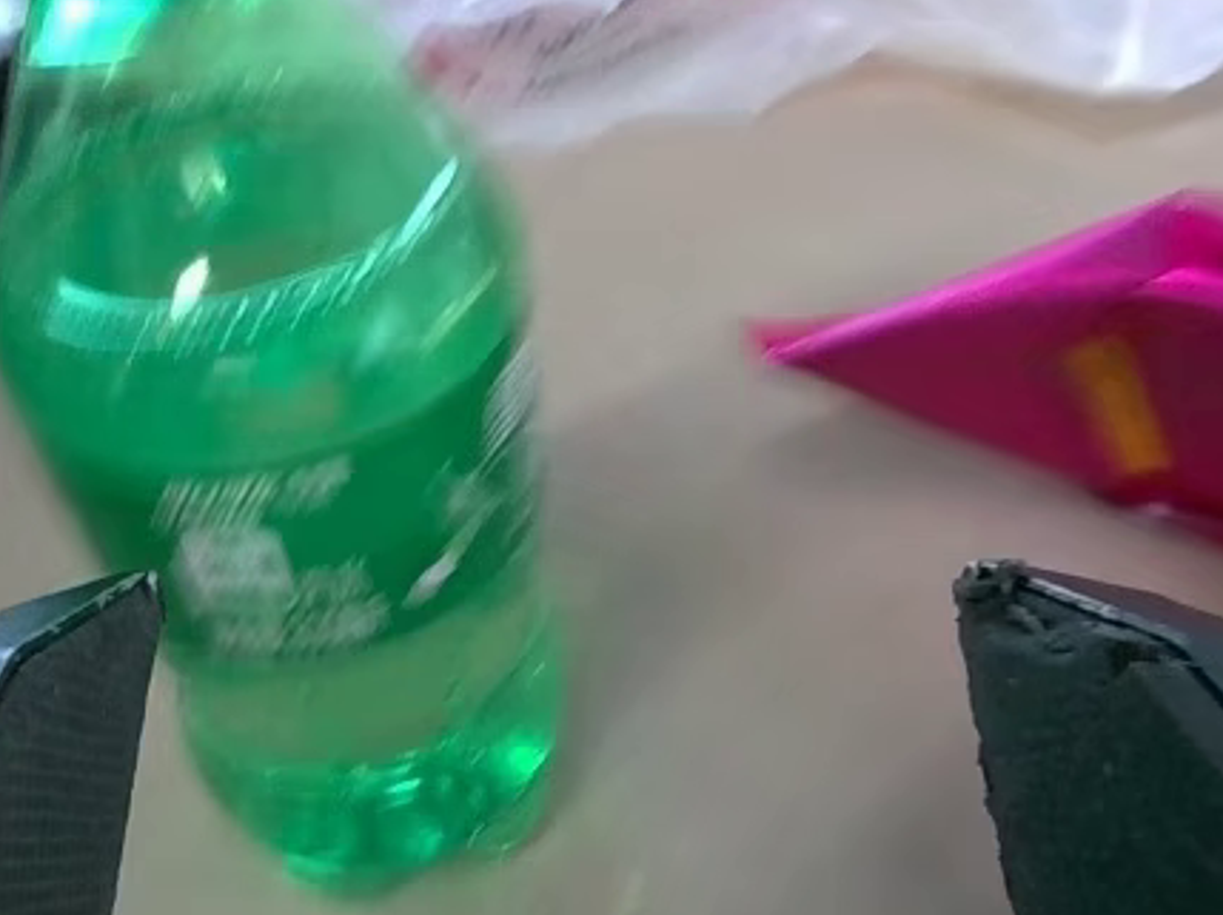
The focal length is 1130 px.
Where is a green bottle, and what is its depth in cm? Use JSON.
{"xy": [257, 297], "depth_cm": 11.2}
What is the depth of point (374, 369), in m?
0.116
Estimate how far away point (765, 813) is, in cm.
17.4
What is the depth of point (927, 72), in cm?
34.6
